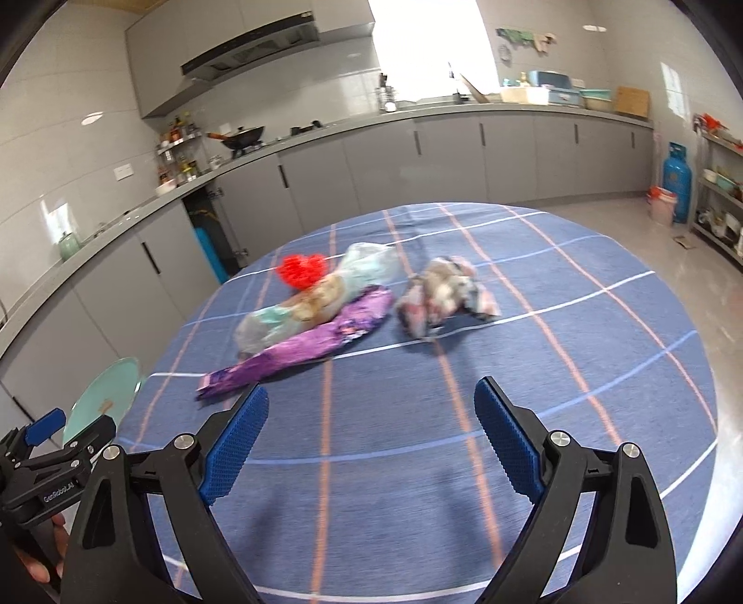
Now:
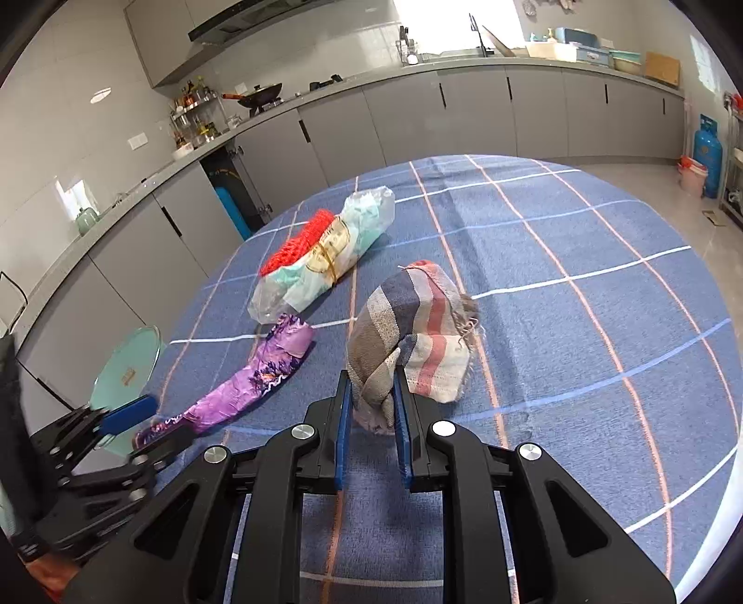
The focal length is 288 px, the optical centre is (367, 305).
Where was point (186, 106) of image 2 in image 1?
[171, 141]
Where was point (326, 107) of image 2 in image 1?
[305, 152]
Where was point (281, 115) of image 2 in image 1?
[261, 159]
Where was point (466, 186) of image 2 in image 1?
[437, 233]
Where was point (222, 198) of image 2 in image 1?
[201, 238]
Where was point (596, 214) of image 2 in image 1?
[560, 252]
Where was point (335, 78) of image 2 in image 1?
[315, 124]
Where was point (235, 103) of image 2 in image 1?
[218, 143]
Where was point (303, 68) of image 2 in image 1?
[286, 112]
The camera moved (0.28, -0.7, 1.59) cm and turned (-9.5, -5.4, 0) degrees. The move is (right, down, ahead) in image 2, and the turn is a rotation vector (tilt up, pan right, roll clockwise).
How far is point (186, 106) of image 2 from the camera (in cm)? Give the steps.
Same point in image 1: (171, 141)
Lens distortion: too large to triangulate
Depth: about 141.8 cm
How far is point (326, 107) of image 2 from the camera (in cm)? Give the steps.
Same point in image 1: (305, 152)
Lens distortion: too large to triangulate
Depth: about 131.9 cm
